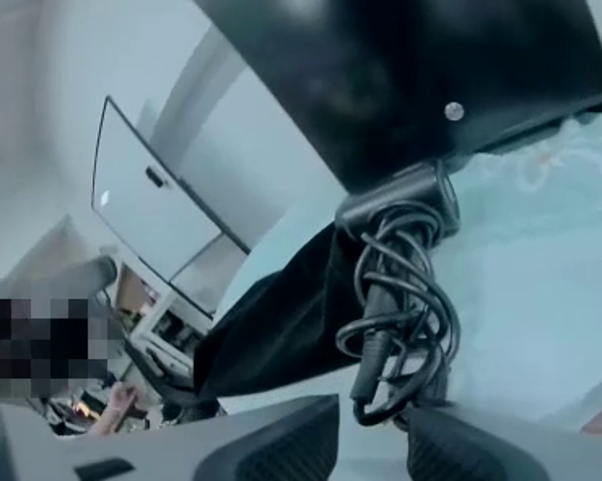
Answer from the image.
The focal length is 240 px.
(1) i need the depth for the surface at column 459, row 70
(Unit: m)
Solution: approximately 0.21 m
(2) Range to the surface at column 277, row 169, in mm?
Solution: approximately 1255 mm
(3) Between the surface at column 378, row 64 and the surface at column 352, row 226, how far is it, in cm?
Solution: approximately 21 cm
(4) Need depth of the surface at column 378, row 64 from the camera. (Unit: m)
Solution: approximately 0.26 m
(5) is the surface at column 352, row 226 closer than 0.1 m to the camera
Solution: no
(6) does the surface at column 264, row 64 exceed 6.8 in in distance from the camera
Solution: yes
